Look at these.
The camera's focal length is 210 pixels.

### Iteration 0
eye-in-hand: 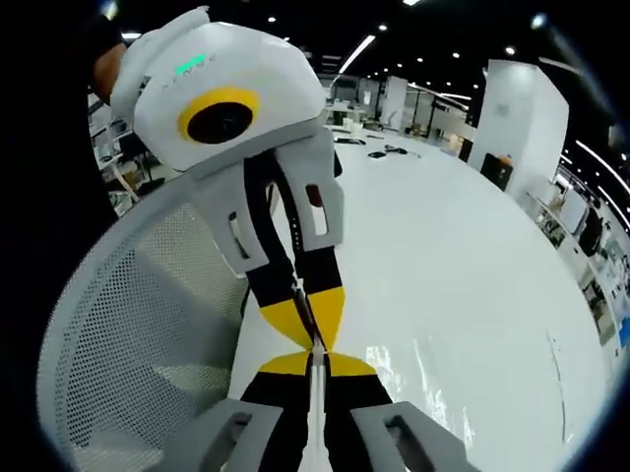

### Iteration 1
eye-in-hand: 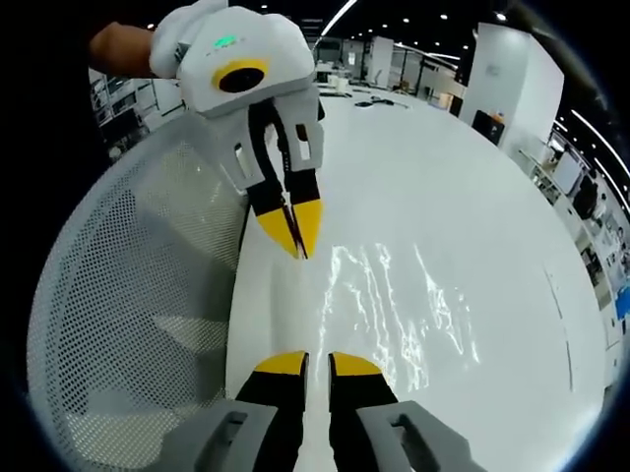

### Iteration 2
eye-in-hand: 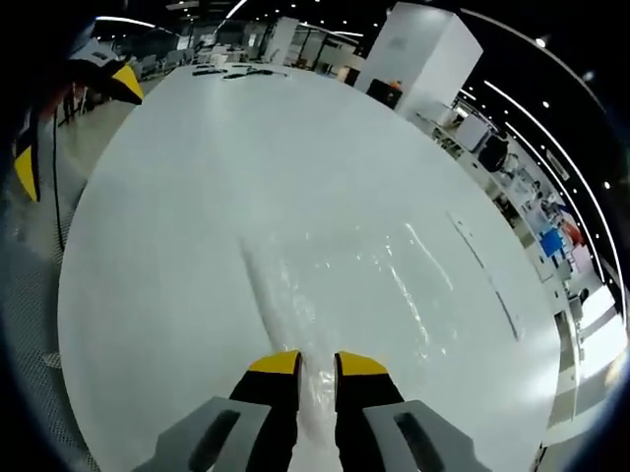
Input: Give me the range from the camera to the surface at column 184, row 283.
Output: approx. 14 cm
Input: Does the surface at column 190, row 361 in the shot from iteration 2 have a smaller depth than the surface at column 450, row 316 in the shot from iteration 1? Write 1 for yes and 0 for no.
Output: 1
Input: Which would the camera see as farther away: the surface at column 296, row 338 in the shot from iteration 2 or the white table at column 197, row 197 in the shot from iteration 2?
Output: the white table at column 197, row 197 in the shot from iteration 2
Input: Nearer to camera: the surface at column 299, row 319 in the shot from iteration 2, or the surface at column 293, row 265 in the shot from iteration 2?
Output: the surface at column 299, row 319 in the shot from iteration 2
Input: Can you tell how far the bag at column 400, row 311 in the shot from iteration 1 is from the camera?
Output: approx. 20 cm
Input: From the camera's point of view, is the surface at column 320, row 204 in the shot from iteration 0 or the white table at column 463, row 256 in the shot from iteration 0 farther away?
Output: the white table at column 463, row 256 in the shot from iteration 0
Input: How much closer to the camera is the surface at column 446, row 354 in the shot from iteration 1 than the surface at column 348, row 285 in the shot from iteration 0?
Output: 11 cm
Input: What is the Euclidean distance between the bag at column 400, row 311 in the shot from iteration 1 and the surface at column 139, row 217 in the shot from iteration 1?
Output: approx. 28 cm
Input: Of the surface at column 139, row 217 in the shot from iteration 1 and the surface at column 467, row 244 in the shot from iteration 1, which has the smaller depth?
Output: the surface at column 139, row 217 in the shot from iteration 1
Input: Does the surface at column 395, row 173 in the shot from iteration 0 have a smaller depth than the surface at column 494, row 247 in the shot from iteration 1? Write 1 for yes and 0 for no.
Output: 0
